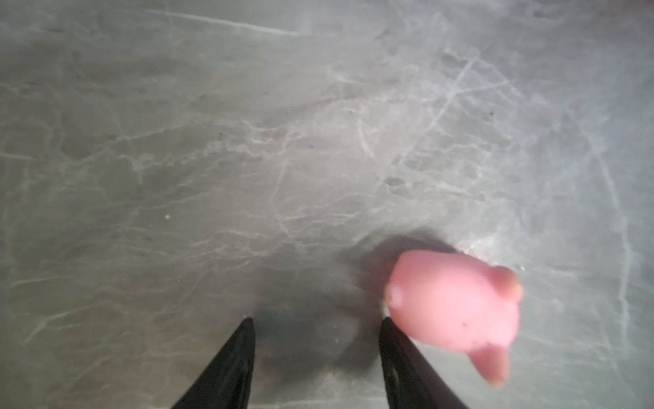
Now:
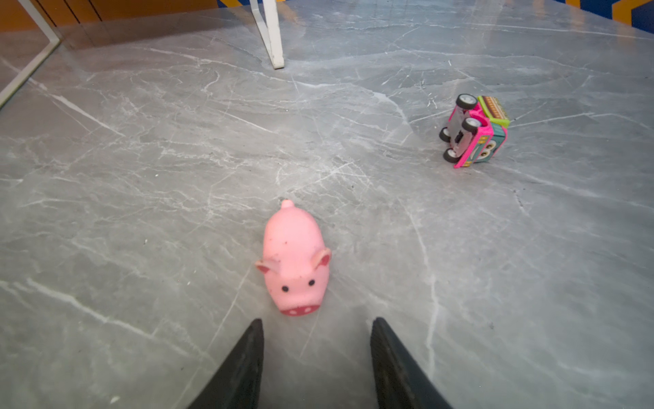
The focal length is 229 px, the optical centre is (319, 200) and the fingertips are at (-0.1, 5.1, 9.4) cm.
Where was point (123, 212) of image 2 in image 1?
[176, 293]
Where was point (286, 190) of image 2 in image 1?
[390, 162]
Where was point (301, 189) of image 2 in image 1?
[413, 151]
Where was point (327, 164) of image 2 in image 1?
[435, 79]
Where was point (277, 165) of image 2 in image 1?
[351, 117]
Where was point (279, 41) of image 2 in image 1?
out of view
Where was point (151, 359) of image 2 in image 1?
out of view
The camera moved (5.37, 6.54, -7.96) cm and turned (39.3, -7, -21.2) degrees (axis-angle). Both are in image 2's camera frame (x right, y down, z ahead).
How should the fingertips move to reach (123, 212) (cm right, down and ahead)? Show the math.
Same point in image 1: (176, 293)
Lens distortion: small
Corrected for the turn = (176, 293) rotated by (-39.3, 7, 21.2) degrees = (66, 454)
Disparity in y = 454 - 212 = 242 px
Pixels from centre = 454 - 200 = 254 px
Depth = (focal length * move down - pixels from centre * move ahead) / disparity = (229 * 6.54 - 254 * (-7.96)) / 242 = (1497.66 - (-2021.84)) / 242 = 3519.5 / 242 = 14.5 cm
Right of the camera = (x - centre x) * depth / focal length = (123 - 319) * 14.5 / 229 = -12.4 cm
Down from the camera = (y - centre y) * depth / focal length = (212 - 200) * 14.5 / 229 = 0.8 cm
Offset = (right, down, depth) - fingertips = (-12.4, 0.8, 14.5) - (-0.1, 5.1, 9.4) = (-12.3, -4.3, 5.1) cm
Is that point where the fingertips would close? no
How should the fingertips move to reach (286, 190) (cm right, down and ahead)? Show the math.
Same point in image 1: (390, 162)
Lens distortion: small
Corrected for the turn = (390, 162) rotated by (-39.3, 7, 21.2) degrees = (416, 376)
Disparity in y = 376 - 190 = 186 px
Pixels from centre = 376 - 200 = 176 px
Depth = (focal length * move down - pixels from centre * move ahead) / disparity = (229 * 6.54 - 176 * (-7.96)) / 186 = (1497.66 - (-1400.96)) / 186 = 2898.62 / 186 = 15.6 cm
Right of the camera = (x - centre x) * depth / focal length = (286 - 319) * 15.6 / 229 = -2.2 cm
Down from the camera = (y - centre y) * depth / focal length = (190 - 200) * 15.6 / 229 = -0.7 cm
Offset = (right, down, depth) - fingertips = (-2.2, -0.7, 15.6) - (-0.1, 5.1, 9.4) = (-2.1, -5.8, 6.2) cm
Is that point where the fingertips would close? no
